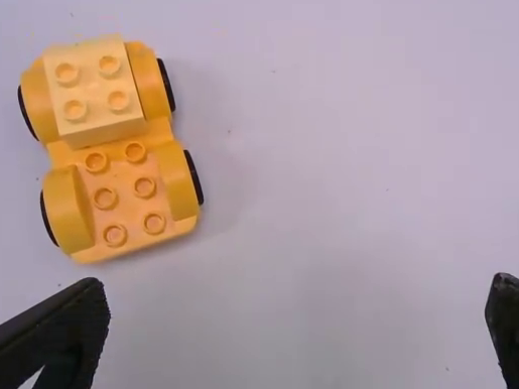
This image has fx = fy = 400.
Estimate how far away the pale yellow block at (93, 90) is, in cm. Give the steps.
True size ≈ 4.3 cm
Edge pixels: (82, 41), (105, 142)
Size in the image = sqrt((105 - 82)^2 + (142 - 41)^2) = 104 px
Depth = focal length * true size / size in the image = 400 * 4.3 / 104 = 16.5 cm
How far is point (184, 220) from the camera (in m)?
0.166
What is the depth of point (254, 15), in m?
0.229
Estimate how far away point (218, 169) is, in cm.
19.7
